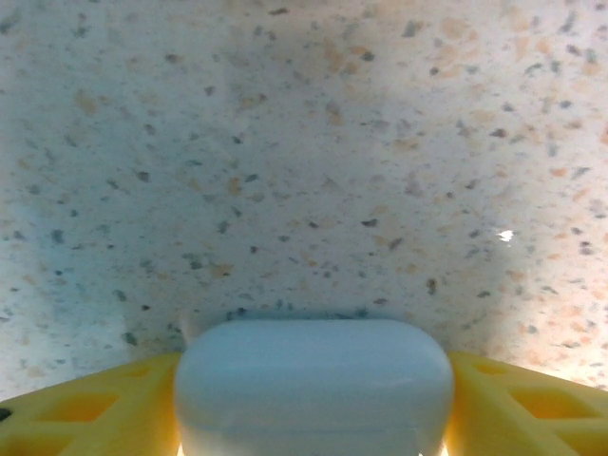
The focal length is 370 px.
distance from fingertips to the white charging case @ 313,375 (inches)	0.9
